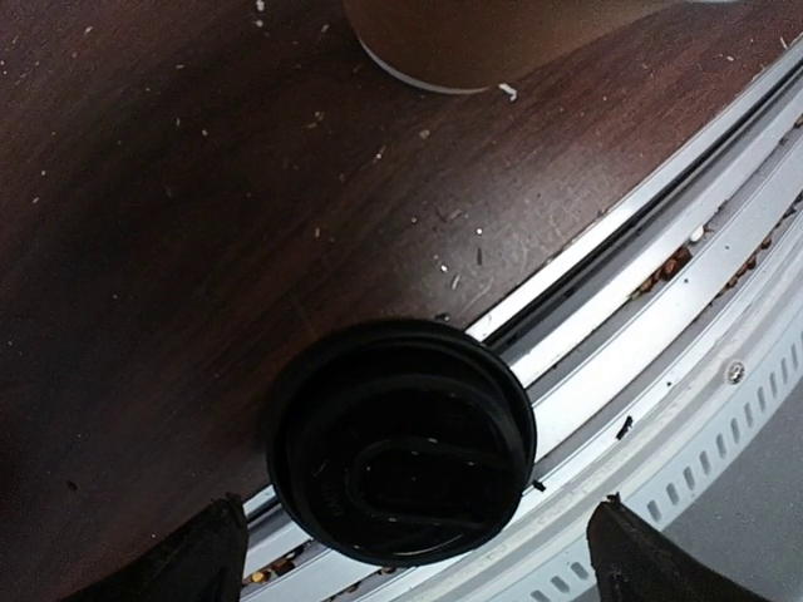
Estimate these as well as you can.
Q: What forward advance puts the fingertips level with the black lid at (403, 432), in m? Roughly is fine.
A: 0.03 m forward.
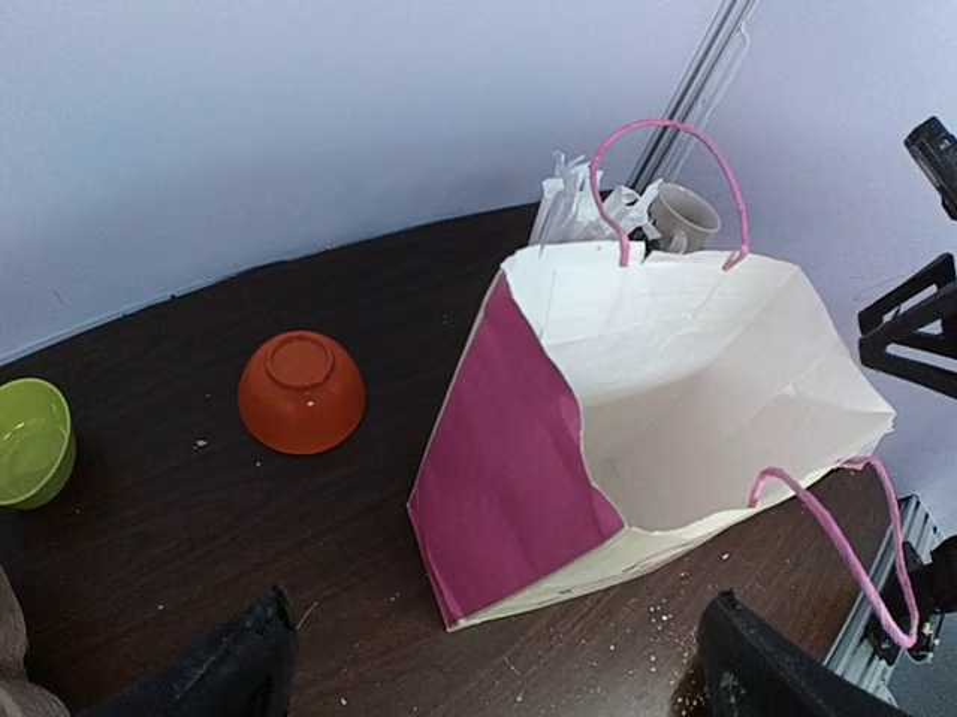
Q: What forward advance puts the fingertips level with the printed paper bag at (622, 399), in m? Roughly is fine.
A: 0.23 m forward.
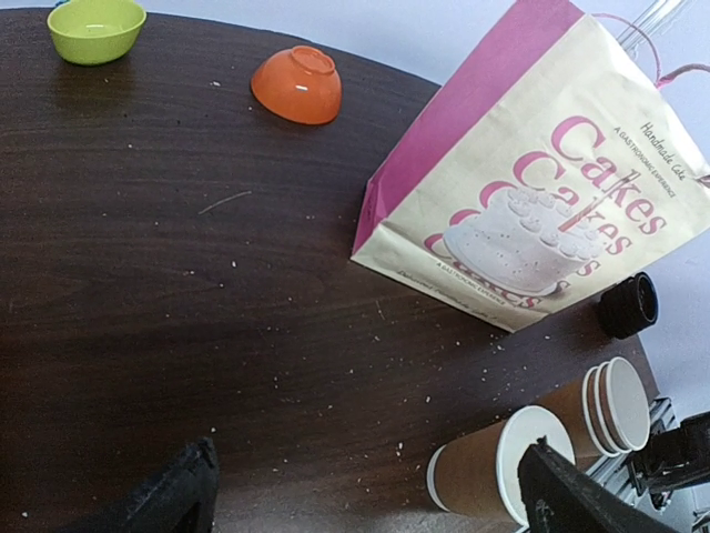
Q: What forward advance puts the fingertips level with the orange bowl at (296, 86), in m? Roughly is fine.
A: 0.36 m forward.
